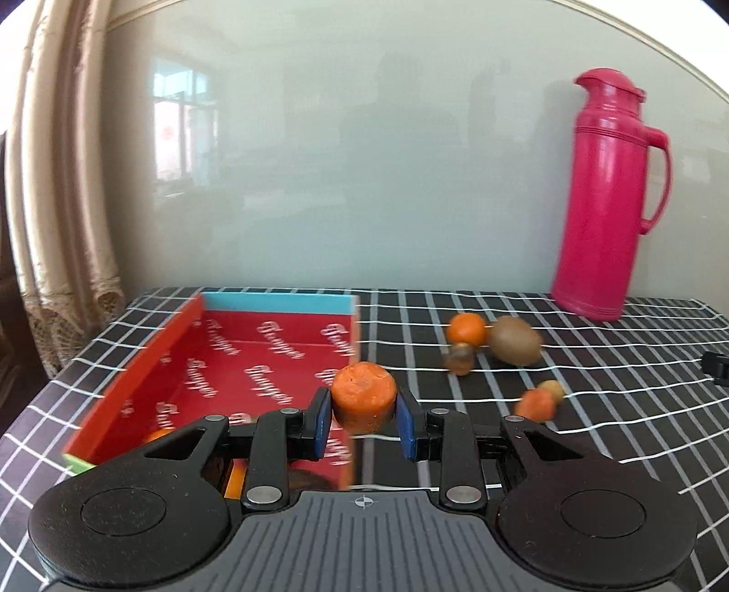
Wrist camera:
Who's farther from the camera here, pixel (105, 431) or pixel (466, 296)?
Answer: pixel (466, 296)
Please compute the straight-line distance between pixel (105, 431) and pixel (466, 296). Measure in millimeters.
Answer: 468 mm
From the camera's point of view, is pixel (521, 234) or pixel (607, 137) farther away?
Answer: pixel (521, 234)
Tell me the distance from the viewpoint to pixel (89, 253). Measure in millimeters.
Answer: 444 mm
